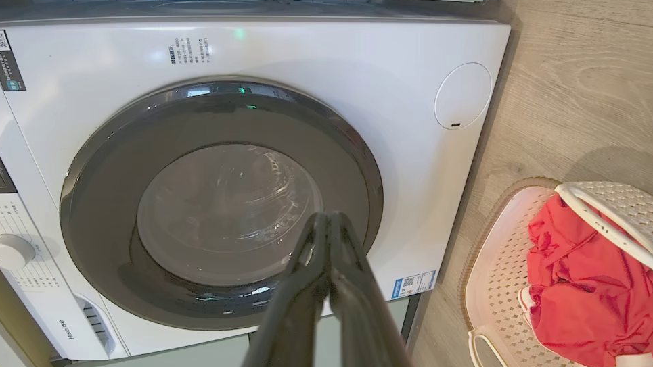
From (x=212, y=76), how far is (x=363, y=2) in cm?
23.7

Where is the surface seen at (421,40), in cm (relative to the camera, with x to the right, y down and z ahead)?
(14.0, -21.2, 48.3)

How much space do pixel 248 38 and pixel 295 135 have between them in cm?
14.1

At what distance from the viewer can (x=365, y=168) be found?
527 mm

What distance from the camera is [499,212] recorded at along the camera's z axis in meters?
0.429

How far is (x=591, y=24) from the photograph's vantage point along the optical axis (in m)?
0.424

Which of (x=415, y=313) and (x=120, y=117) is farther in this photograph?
(x=415, y=313)

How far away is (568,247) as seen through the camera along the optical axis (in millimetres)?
404

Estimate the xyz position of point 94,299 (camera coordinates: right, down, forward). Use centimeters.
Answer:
(-40.0, 19.9, 57.5)

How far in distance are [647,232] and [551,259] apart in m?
0.149

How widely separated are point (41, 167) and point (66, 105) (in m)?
0.100

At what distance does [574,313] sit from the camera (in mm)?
415

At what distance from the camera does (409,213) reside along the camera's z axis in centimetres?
66.2

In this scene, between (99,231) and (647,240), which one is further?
(99,231)

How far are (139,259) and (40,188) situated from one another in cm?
17.4

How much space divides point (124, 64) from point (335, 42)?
0.270 meters

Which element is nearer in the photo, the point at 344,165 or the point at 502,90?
the point at 344,165

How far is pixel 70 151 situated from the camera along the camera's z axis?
0.434m

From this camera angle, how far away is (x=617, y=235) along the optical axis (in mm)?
283

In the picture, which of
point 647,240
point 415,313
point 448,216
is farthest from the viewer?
point 415,313

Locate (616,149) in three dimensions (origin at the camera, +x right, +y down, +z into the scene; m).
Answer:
(0.372, -0.043, 0.419)

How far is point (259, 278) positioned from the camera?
652 mm

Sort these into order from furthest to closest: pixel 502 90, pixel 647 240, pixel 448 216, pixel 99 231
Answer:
pixel 448 216 > pixel 502 90 > pixel 99 231 > pixel 647 240
